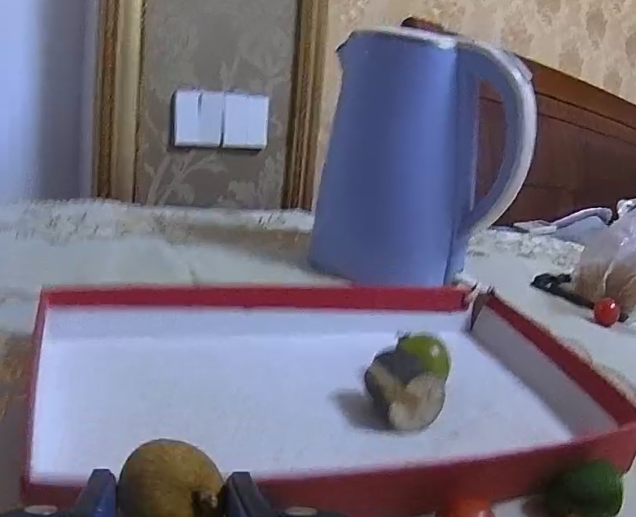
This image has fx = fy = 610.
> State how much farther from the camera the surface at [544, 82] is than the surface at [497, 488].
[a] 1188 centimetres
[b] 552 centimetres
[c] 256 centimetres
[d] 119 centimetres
d
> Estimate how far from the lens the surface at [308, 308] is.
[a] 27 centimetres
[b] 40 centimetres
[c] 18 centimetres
b
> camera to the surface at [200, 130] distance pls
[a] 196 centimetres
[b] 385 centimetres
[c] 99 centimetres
c
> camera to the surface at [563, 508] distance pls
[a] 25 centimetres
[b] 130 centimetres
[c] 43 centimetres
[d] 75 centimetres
a
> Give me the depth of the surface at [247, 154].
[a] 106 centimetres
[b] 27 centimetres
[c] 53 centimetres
a
